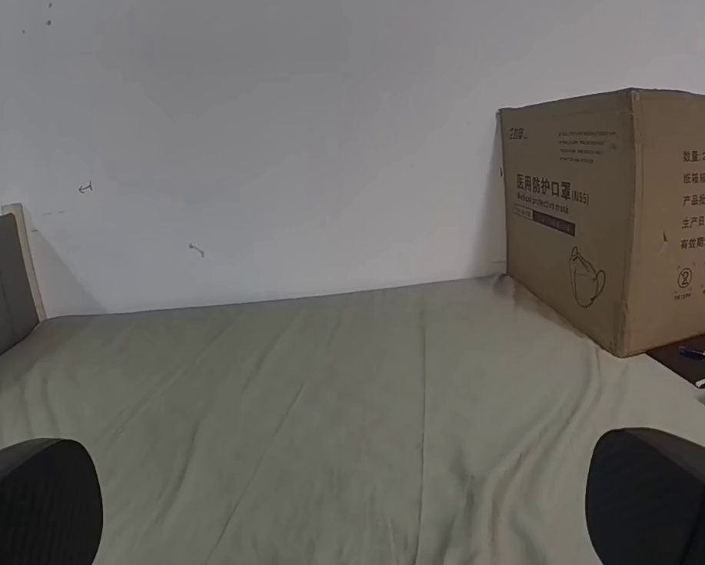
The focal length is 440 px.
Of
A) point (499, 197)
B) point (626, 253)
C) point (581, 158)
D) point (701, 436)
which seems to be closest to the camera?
point (701, 436)

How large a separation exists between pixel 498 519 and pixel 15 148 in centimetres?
155.0

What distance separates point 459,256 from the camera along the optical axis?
4.252 ft

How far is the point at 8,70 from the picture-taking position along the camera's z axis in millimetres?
999

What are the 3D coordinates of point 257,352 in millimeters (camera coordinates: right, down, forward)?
(-203, 153, 928)

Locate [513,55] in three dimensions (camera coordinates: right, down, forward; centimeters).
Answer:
(48.4, -65.6, 112.1)

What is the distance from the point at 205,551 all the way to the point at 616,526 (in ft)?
1.59

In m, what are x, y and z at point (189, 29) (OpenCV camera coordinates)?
(-0.460, -0.703, 1.035)

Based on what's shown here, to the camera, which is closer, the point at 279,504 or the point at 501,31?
the point at 279,504

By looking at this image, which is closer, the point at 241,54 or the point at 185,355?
the point at 185,355

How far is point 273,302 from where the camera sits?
1230 millimetres

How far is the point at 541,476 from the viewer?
1.627 ft

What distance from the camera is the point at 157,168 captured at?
3.764 feet

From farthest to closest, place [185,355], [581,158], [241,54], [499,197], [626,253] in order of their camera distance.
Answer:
1. [499,197]
2. [241,54]
3. [185,355]
4. [581,158]
5. [626,253]

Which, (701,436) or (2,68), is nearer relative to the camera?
(701,436)

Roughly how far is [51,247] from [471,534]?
1378 mm

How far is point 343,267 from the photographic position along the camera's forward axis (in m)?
1.27

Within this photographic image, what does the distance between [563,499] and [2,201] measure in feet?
5.36

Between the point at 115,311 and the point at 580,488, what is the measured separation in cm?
130.9

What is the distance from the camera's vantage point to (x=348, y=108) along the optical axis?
45.03 inches

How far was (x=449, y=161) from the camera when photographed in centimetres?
121.0

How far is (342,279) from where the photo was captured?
4.209 ft

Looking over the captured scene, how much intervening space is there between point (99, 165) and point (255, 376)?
2.700 feet
